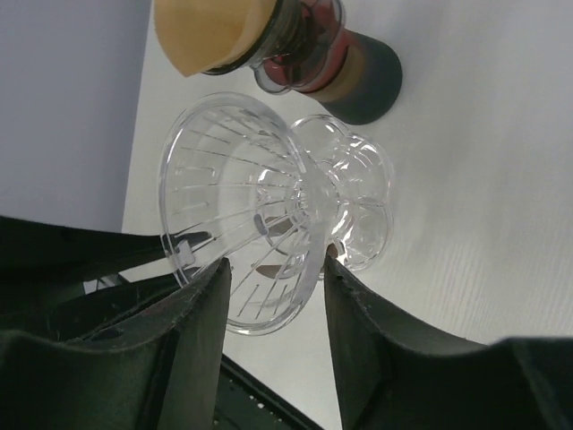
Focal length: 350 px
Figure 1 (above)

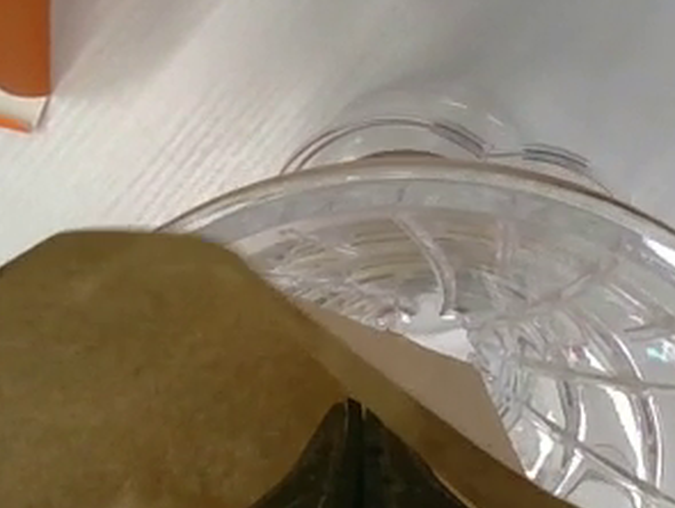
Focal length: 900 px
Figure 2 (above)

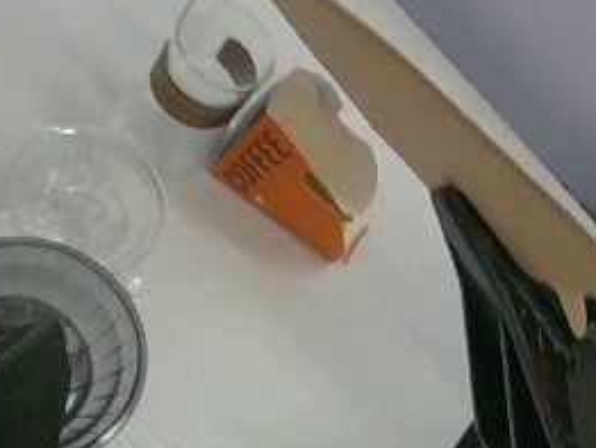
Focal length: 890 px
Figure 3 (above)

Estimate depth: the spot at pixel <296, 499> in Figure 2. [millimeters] The depth is 96 mm.
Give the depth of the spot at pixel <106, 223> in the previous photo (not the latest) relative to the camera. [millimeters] Its depth is about 321 mm.
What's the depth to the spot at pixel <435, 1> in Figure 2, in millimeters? Maybe 289 mm.
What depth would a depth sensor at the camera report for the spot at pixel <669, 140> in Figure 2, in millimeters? Its depth is about 294 mm.
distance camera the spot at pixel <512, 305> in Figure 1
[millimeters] Its depth is about 308 mm.
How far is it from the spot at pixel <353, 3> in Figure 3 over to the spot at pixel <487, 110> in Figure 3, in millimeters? 177 mm or so.
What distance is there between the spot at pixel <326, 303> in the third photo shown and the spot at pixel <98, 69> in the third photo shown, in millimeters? Best guess: 261 mm.
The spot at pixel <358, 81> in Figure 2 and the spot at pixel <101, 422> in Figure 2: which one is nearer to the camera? The spot at pixel <101, 422> in Figure 2, I think.
